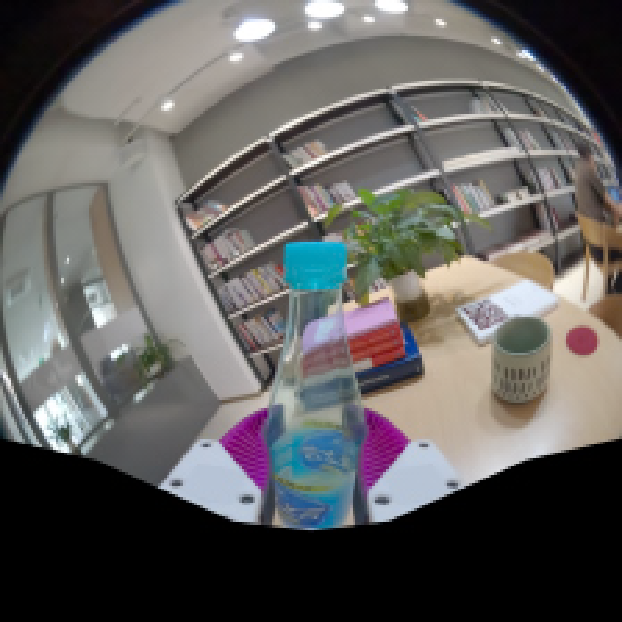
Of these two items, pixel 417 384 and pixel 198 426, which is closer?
pixel 417 384

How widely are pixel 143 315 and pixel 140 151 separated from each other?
186.7 cm

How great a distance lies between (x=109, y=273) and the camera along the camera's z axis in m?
2.004

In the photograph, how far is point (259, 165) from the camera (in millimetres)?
1887

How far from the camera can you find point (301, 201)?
1.683m

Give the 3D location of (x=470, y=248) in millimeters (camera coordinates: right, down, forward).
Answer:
(1196, -466, 1503)

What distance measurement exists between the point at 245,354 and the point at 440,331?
202.0 centimetres

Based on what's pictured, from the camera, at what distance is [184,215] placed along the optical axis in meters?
1.941

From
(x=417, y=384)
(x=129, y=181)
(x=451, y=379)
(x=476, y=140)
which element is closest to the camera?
(x=451, y=379)

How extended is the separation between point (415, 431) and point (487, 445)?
0.377 ft

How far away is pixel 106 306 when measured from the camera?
6.399 ft

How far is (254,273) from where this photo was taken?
6.745 feet

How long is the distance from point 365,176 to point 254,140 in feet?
3.664

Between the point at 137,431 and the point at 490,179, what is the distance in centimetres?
380.4

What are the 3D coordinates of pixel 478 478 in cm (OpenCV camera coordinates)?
(18.4, 18.6, 16.2)

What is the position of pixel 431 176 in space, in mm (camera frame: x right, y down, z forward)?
(935, -1047, 1512)

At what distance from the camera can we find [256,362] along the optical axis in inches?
96.66

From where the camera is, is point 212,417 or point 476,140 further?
point 212,417

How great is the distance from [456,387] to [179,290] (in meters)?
2.320

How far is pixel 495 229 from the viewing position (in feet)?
5.378

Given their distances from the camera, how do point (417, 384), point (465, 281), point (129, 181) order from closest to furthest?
point (417, 384)
point (465, 281)
point (129, 181)

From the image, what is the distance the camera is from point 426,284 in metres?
0.838

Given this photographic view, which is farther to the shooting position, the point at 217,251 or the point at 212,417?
the point at 212,417
